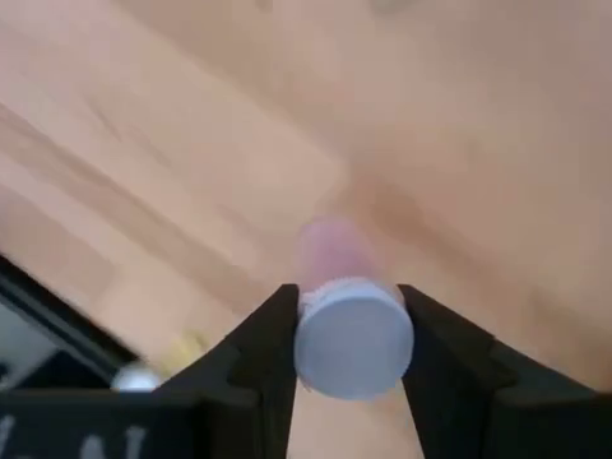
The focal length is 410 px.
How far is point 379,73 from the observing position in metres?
0.229

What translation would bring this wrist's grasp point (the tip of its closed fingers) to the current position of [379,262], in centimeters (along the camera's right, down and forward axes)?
(3.1, 0.1, 13.8)

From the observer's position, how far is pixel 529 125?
0.221m

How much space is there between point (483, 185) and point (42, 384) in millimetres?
323

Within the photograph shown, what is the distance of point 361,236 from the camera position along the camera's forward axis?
0.246m

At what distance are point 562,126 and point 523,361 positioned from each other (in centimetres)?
19.9

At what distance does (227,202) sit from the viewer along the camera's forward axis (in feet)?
0.840

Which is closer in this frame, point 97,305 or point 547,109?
point 547,109

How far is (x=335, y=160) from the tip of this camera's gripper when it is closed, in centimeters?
14.5

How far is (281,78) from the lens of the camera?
0.238m

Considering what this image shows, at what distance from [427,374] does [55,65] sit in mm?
286

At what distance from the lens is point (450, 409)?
2.84 inches

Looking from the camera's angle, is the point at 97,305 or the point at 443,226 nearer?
the point at 443,226

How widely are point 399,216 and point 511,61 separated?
0.101 m

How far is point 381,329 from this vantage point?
0.086m

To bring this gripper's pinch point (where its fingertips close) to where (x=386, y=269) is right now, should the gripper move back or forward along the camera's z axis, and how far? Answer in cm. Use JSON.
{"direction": "forward", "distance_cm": 13.8}

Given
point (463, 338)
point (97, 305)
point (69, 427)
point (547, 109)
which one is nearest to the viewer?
point (69, 427)

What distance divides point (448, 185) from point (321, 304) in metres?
0.172

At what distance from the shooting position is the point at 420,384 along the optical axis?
0.280 ft

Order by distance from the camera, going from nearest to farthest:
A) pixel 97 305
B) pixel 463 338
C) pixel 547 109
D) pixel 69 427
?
pixel 69 427 → pixel 463 338 → pixel 547 109 → pixel 97 305

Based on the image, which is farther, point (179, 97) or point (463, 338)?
point (179, 97)

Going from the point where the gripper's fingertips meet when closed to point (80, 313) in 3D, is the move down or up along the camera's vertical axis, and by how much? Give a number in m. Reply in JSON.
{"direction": "down", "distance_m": 0.039}

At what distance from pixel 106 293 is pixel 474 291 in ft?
0.777

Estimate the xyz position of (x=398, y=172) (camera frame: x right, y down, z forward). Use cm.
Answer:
(5.3, -3.2, 23.6)

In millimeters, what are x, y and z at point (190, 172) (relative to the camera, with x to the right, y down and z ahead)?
(-71, -35, 257)

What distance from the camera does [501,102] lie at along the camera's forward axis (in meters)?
0.221

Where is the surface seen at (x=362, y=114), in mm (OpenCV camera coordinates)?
(32, -65, 234)
